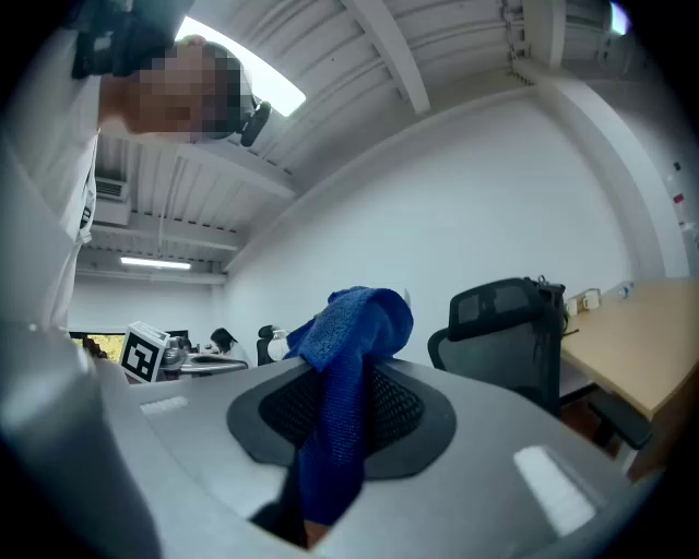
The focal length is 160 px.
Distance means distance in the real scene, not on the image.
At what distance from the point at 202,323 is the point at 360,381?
416.0 centimetres

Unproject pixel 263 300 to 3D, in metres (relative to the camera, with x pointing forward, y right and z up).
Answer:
(2.094, -1.194, -0.343)

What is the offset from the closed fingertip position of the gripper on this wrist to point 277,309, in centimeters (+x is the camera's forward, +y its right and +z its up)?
(181.9, -89.8, -36.6)

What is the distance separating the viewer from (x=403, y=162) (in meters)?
1.169

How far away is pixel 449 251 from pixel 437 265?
127 millimetres

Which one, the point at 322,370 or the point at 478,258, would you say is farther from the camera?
the point at 478,258

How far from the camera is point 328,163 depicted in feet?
4.768

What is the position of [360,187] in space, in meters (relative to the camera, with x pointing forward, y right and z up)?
(1.369, 0.089, 0.791)

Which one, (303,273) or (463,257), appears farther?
(303,273)

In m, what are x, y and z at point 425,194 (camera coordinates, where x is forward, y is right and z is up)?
(1.094, 0.551, 0.601)

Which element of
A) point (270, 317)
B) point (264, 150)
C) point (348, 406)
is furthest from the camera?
point (270, 317)

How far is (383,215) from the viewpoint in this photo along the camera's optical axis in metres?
1.267

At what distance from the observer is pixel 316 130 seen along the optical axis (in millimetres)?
1233

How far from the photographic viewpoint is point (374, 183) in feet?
4.286

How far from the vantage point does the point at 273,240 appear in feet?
6.536

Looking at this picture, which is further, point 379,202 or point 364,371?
point 379,202

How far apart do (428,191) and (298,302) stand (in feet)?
5.265

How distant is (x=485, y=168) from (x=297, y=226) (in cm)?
181.2

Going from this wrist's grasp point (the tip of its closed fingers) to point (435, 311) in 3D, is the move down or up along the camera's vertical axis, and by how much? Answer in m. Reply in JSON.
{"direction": "down", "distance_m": 0.194}

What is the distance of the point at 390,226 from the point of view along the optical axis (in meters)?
1.238

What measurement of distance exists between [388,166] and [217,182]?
1.829m

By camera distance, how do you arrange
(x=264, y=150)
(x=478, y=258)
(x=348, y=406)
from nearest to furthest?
(x=348, y=406)
(x=478, y=258)
(x=264, y=150)

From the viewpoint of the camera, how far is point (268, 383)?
0.062 m

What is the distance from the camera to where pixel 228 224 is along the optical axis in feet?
7.083

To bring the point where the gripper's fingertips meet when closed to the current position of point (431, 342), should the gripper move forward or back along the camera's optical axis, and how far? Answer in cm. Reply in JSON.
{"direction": "forward", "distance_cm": 45.0}

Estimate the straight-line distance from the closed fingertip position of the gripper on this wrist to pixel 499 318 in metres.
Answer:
0.596

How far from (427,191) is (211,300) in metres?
4.239
